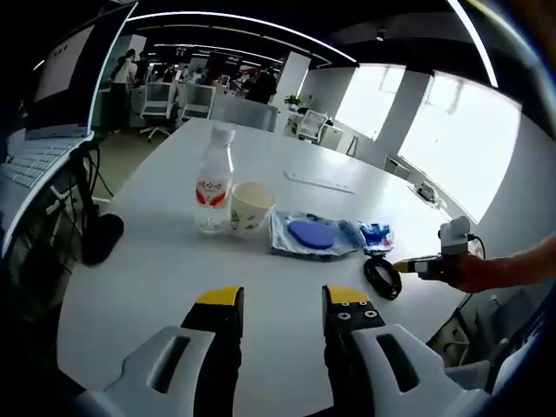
Which way would a fan aimed from the blue disc at the bottle at (213,182) push the air, left or right as seen by the camera?
=> left
If this photo were mirrored by mistake, on which side of the bottle at (213,182) would the blue disc appear, left or right?
=> left
